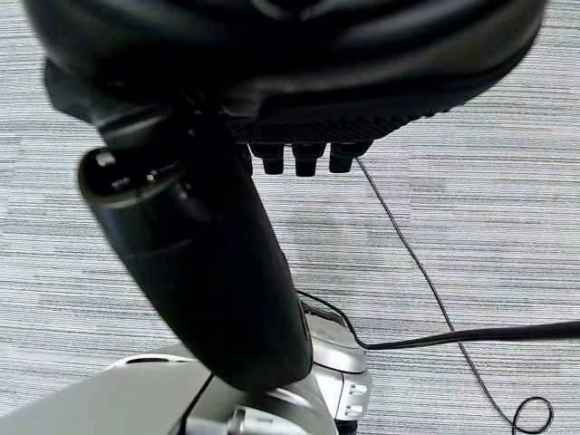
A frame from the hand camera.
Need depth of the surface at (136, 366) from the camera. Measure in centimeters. Estimated at 16.0 centimeters.
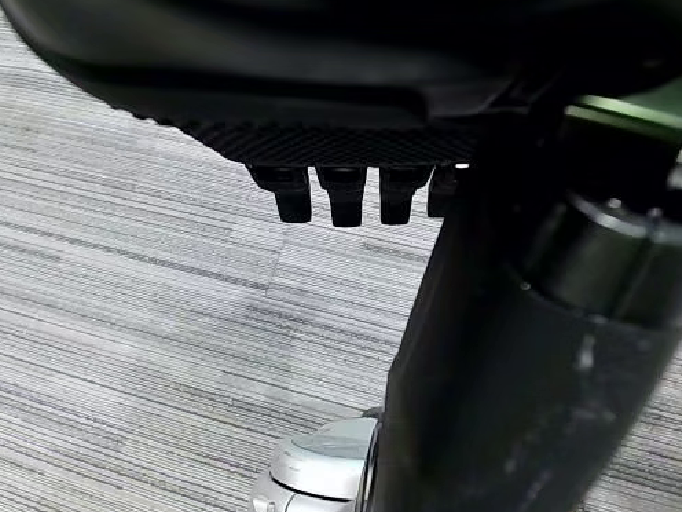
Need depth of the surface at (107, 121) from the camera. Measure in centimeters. Estimated at 79.3 centimeters.
